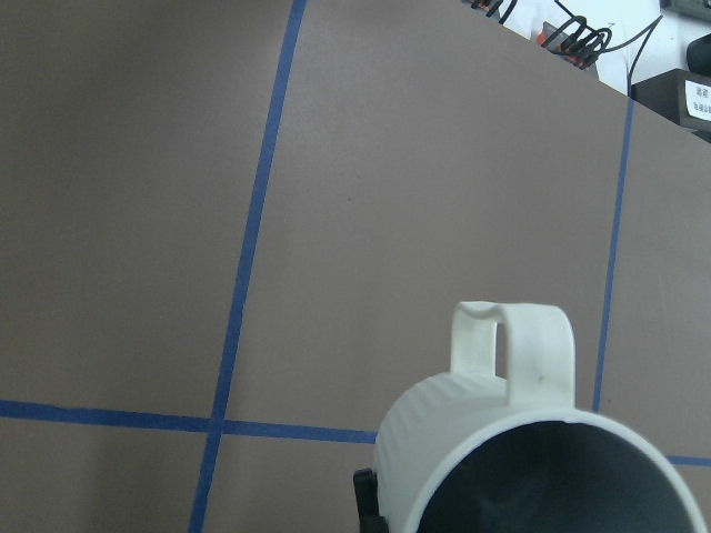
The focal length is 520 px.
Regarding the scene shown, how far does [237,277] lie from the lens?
0.371m

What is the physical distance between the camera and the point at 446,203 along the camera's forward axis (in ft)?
1.515

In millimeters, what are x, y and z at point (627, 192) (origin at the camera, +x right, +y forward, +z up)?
(305, 582, 87)

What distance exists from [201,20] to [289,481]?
340 mm

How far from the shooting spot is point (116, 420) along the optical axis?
330mm

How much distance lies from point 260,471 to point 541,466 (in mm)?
228

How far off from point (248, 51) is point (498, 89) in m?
0.245

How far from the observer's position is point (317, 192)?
40.3 cm

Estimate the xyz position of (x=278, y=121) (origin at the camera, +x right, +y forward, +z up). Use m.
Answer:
(-0.059, 0.391, 0.112)

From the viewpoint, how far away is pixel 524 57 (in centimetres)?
51.5

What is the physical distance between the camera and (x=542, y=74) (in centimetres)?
52.6

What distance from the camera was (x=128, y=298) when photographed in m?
0.337

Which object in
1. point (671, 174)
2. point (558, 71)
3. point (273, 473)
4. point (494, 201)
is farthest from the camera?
point (671, 174)

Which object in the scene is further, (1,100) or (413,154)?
(413,154)

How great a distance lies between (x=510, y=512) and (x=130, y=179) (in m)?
0.295

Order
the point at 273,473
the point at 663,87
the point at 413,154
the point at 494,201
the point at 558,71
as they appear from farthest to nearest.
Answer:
1. the point at 663,87
2. the point at 558,71
3. the point at 494,201
4. the point at 413,154
5. the point at 273,473

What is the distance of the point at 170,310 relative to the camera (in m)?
0.349

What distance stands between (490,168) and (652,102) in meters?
0.406

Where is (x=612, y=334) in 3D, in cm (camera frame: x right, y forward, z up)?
(27.9, 56.1, -7.1)

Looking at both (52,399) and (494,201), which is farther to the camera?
(494,201)

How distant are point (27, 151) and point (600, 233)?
20.68 inches

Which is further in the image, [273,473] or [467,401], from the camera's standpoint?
[273,473]

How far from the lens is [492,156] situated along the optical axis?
0.490 meters
